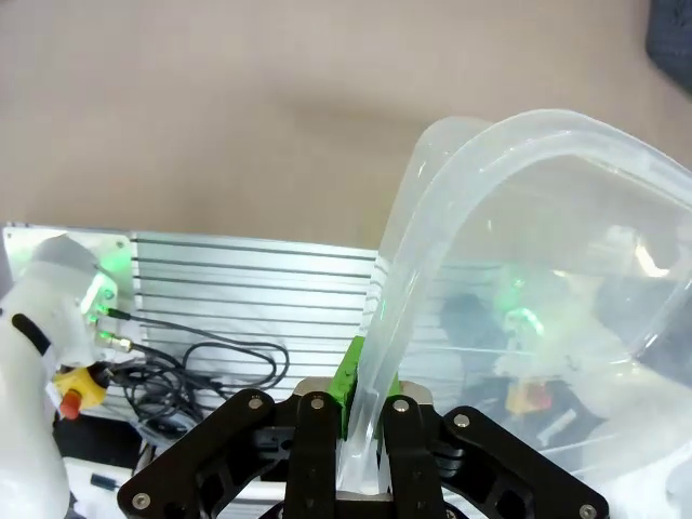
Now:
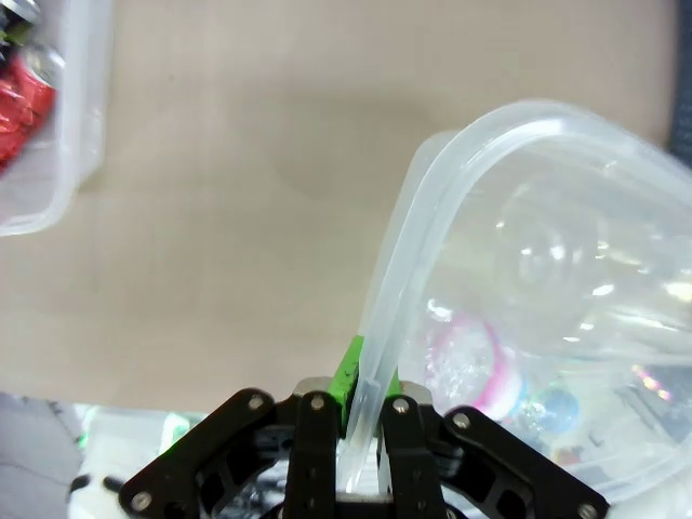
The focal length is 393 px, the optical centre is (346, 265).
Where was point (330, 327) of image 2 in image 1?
[256, 122]
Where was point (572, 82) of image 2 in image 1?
out of view
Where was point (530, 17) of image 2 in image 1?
out of view
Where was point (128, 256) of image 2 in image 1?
[74, 42]
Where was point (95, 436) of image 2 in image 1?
[18, 283]
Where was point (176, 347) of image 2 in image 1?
[99, 141]
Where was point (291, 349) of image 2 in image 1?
[213, 147]
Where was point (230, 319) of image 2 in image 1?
[155, 106]
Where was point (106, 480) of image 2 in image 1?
[12, 317]
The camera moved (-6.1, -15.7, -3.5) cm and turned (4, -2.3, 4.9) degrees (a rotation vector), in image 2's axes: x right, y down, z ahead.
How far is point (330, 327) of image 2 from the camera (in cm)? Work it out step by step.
In image 1: (256, 122)
Lens distortion: too large to triangulate
Depth ≈ 37.4 cm
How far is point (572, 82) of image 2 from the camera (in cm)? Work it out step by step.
In image 1: out of view, so can't triangulate
Depth ≈ 30.8 cm
